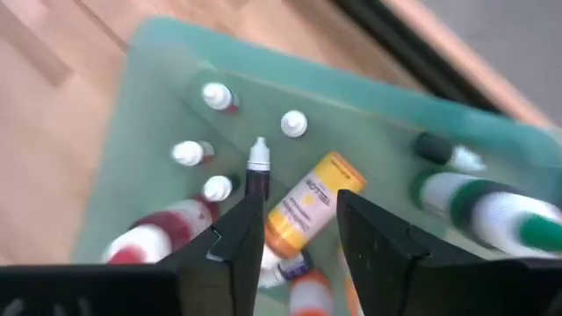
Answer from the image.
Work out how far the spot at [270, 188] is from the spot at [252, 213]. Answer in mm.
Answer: 147 mm
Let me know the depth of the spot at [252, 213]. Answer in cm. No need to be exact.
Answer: 8 cm
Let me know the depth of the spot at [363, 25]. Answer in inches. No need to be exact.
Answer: 8 in
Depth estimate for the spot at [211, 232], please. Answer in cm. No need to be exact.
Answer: 7 cm
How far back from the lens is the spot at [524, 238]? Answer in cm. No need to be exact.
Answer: 12 cm
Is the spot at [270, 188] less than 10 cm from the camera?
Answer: no
